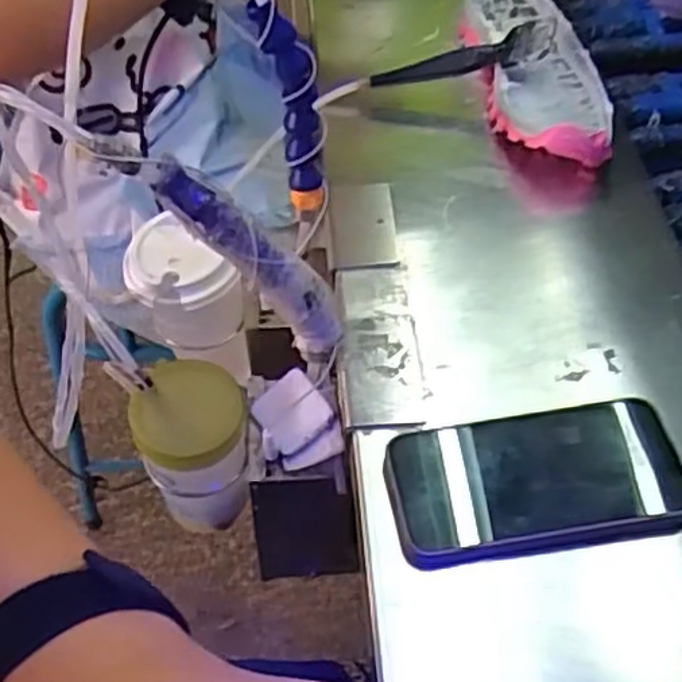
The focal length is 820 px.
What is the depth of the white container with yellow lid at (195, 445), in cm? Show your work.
Edge pixels: (188, 359), (188, 530)
Physical size ≈ 12.3 cm
Apparent size = 530 - 359 = 171 px
Depth = focal length · physical size / apparent size = 820 · 12.3 / 171 = 59.0 cm
